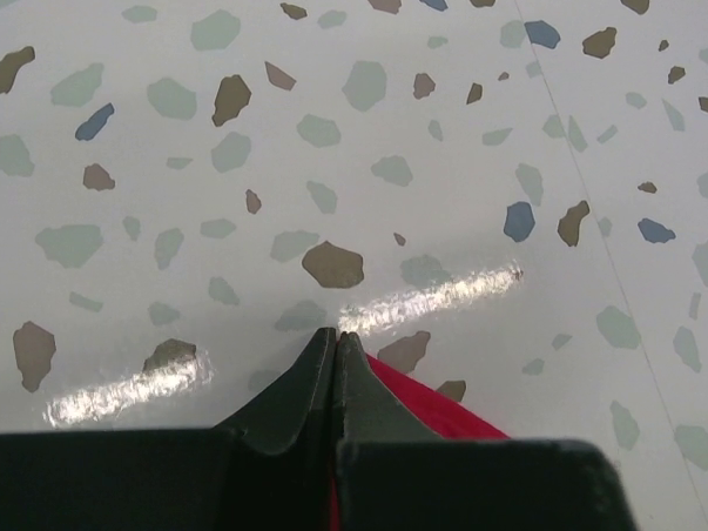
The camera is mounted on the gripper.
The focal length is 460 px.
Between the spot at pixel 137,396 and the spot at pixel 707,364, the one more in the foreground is the spot at pixel 137,396.
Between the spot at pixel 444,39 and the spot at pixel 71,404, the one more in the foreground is the spot at pixel 71,404.
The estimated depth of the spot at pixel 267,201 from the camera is 15.9 centimetres.
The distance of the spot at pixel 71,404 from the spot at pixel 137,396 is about 2.0 centimetres.
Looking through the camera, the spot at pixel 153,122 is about 15.9 centimetres away.
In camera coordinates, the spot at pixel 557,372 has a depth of 16.0 centimetres.
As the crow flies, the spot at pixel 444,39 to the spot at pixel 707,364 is 16.0 centimetres.
